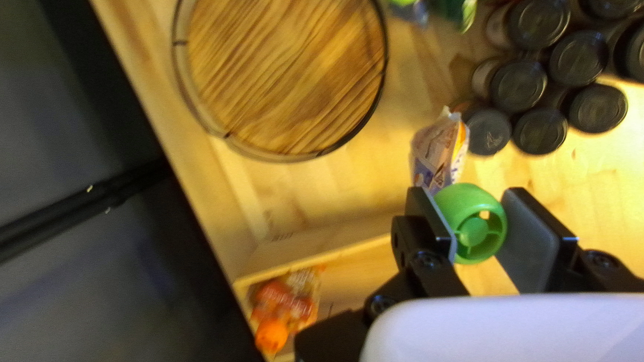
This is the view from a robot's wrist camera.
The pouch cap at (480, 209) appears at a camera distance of 0.14 metres.
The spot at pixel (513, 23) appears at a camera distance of 0.31 metres.
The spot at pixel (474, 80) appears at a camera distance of 0.41 metres.
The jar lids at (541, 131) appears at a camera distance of 0.33 metres.
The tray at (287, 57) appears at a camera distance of 0.43 metres.
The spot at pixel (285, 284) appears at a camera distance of 0.45 metres.
